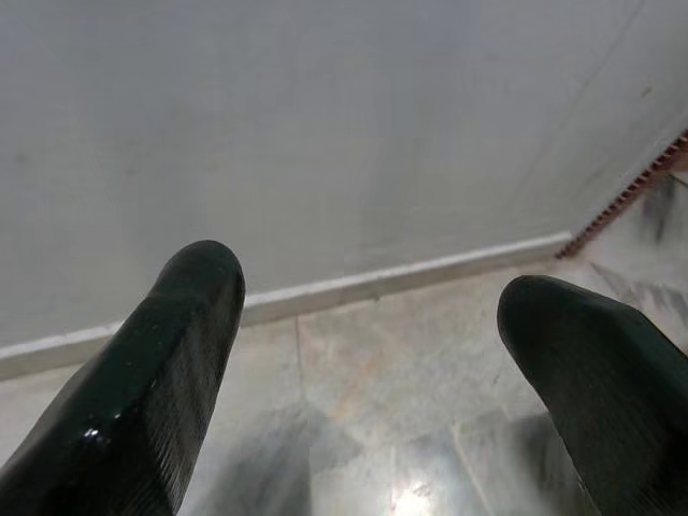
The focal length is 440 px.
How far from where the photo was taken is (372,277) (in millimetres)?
879

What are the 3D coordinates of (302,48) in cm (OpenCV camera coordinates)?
(-4.0, -20.4, 42.8)

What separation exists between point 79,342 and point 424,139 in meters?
0.63

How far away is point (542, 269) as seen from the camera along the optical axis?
1.08 m

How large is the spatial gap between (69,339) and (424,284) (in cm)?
68.1

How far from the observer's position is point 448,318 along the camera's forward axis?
0.95m

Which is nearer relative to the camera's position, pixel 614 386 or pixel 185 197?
pixel 614 386

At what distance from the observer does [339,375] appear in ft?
2.77

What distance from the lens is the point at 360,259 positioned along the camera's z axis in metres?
0.82

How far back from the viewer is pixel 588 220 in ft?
3.29

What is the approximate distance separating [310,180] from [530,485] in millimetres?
696

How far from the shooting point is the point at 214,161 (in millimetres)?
508

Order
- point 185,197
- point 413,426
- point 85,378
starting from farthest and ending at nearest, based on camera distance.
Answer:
point 413,426 > point 185,197 > point 85,378

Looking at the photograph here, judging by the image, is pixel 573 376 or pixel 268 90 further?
pixel 268 90

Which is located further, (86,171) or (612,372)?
(86,171)

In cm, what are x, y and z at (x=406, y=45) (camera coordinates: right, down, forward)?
(6.7, -22.5, 46.4)

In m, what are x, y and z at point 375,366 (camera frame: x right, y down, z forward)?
(0.063, 0.216, 0.867)

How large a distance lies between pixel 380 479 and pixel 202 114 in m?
0.65

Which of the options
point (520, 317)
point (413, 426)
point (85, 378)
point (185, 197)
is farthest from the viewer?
point (413, 426)

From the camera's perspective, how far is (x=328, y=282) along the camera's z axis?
84.8 cm

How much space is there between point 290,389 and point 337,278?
0.23 metres

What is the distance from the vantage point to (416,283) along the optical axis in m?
0.96

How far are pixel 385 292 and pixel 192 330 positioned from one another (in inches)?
34.76
